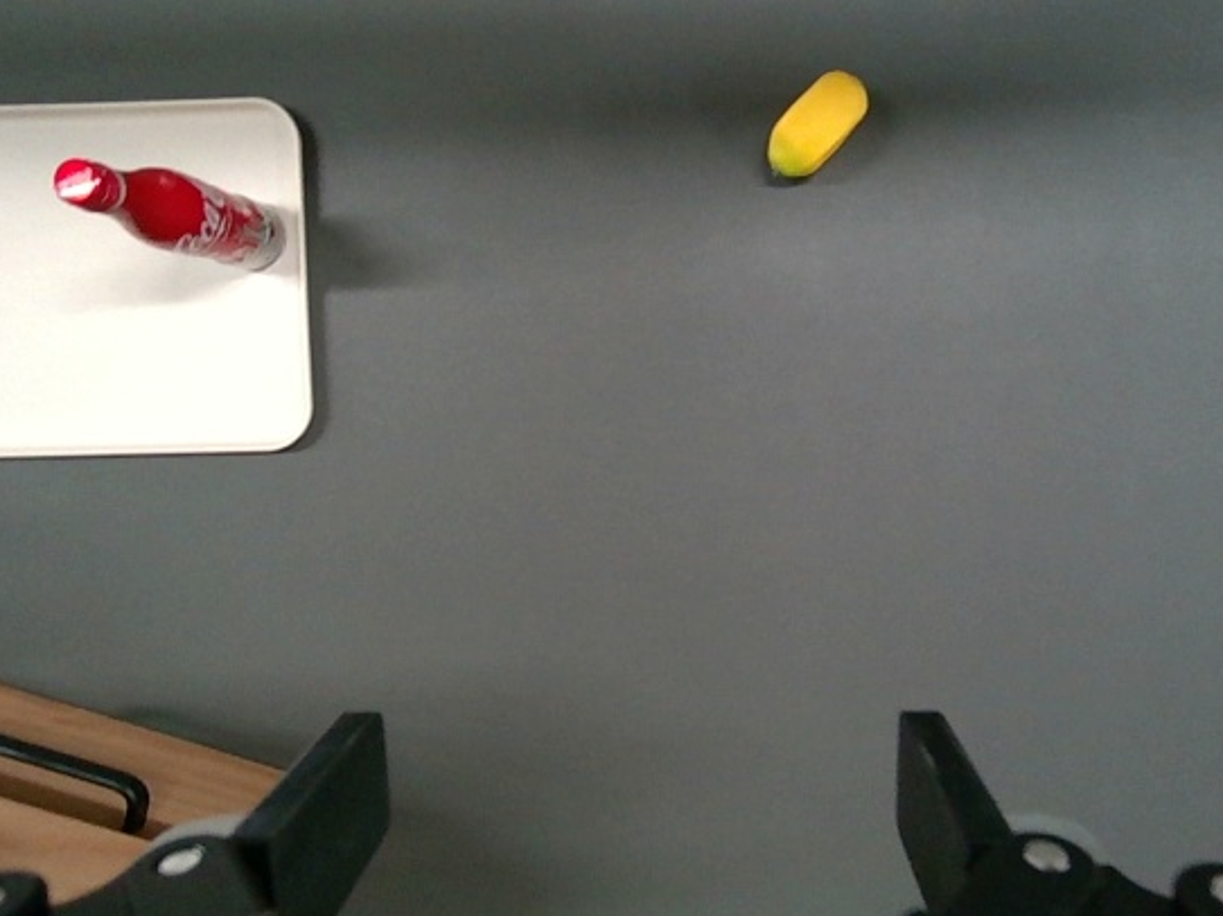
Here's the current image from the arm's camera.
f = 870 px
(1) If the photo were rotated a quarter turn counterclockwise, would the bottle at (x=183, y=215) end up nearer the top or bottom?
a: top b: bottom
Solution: b
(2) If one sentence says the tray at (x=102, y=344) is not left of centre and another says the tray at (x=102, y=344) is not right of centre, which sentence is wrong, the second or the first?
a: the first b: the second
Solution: a
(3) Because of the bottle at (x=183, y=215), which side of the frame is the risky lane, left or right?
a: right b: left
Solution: b
